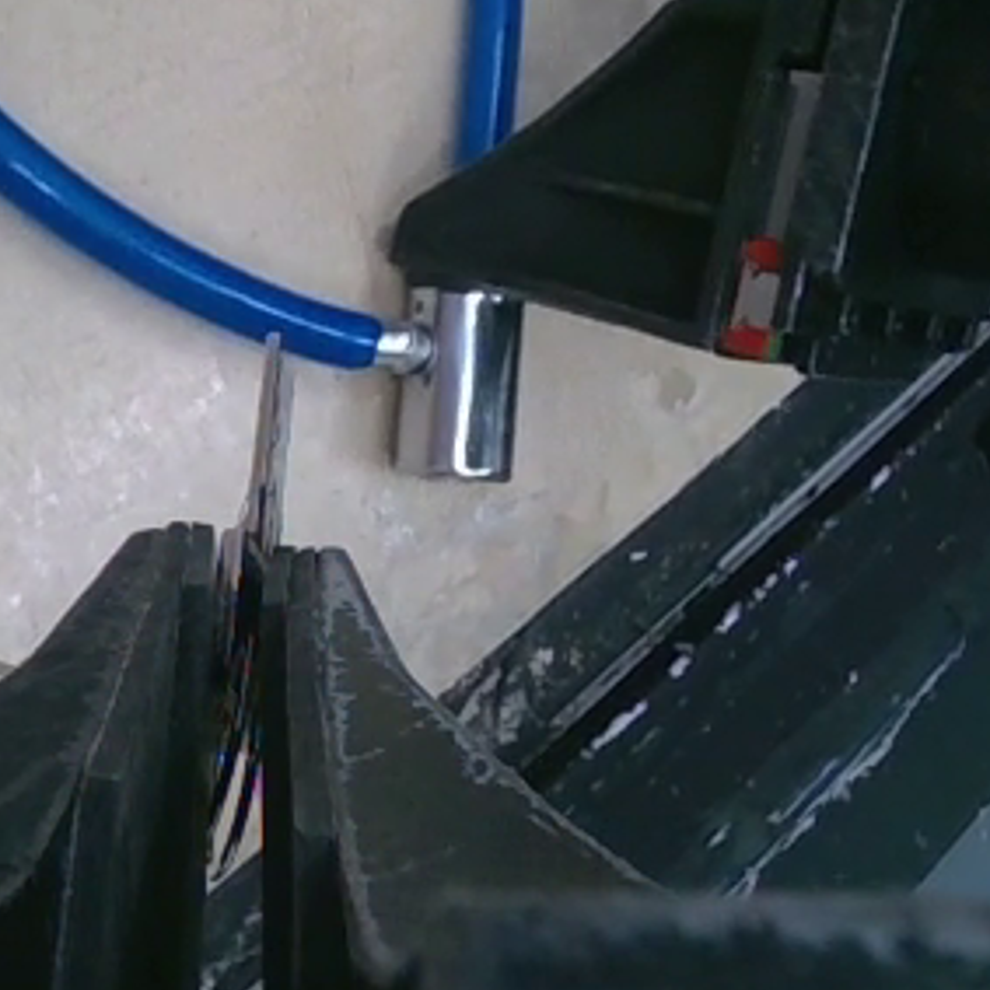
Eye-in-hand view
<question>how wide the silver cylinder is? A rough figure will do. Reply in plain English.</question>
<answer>The width across the silver cylinder works out to 1 inch.</answer>
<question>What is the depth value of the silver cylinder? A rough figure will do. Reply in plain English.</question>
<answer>In this image, the depth of the silver cylinder is roughly 13 inches.</answer>
